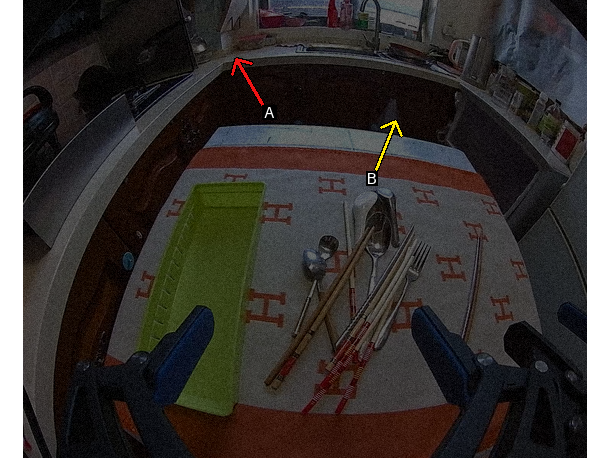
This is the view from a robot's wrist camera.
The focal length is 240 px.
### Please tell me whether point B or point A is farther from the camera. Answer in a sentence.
Of the two, point B and point A, the farther is point B.

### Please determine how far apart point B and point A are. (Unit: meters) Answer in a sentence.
In the real scene, point B and point A are separated by 0.750 metres, point to point.

